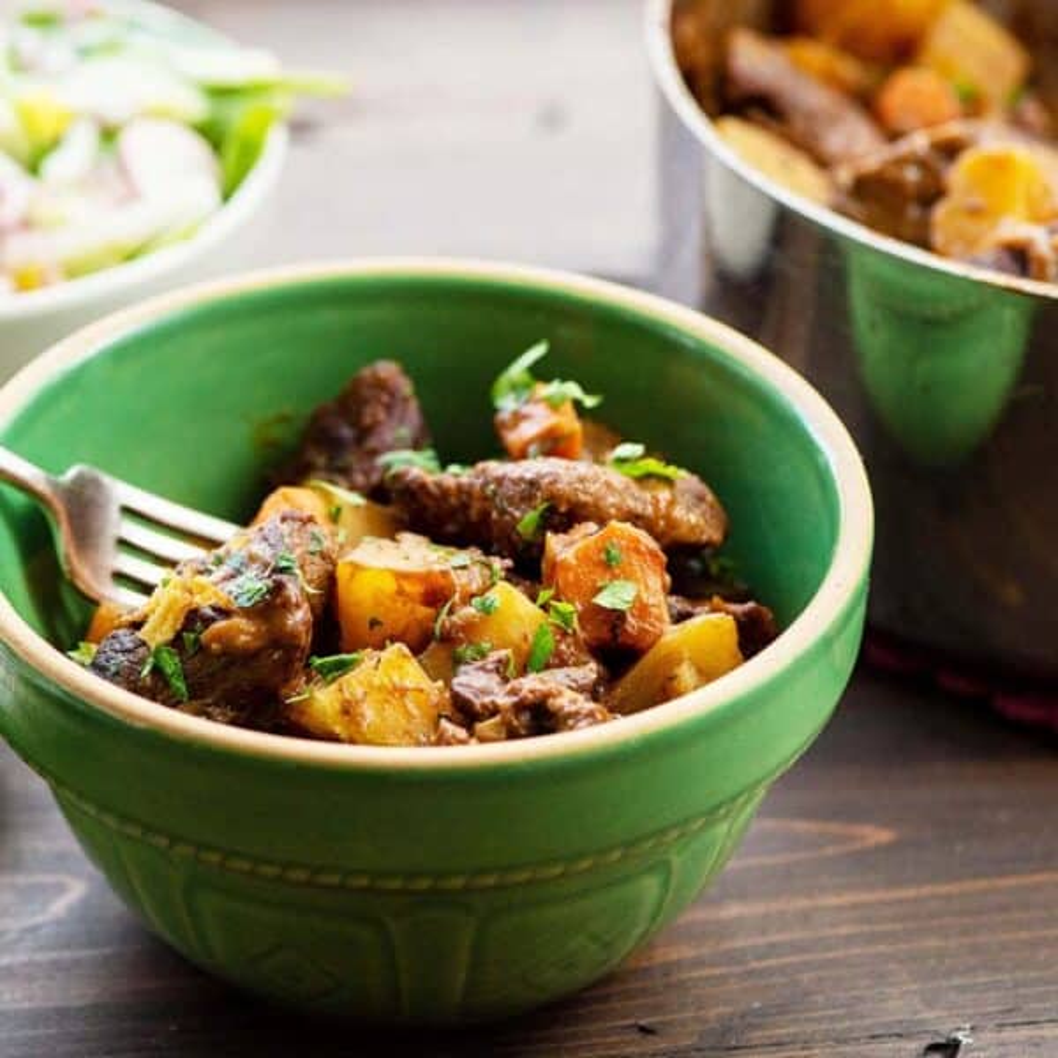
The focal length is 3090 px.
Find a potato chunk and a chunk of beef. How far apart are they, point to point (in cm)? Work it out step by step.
Potato chunk: pixel (404, 589), depth: about 55.6 cm
Chunk of beef: pixel (554, 503), depth: about 57.4 cm
Difference across the image: about 3.1 cm
Depth difference = 57.4 - 55.6 = 1.8 cm
Distance = sqrt(difference across the image^2 + depth difference^2) = sqrt(3.1^2 + 1.8^2) = 3.6 cm
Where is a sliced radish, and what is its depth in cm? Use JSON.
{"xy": [164, 157], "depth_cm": 76.7}
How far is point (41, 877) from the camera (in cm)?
60.3
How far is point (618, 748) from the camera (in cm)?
50.4
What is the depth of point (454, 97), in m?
0.913
